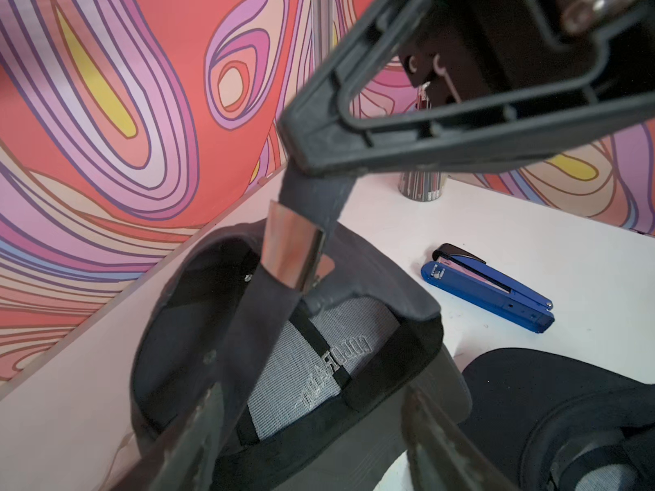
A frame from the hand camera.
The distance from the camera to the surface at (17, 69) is 0.261 meters.
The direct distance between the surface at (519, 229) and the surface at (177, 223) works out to 0.595 meters.
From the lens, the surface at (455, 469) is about 0.061 meters away.
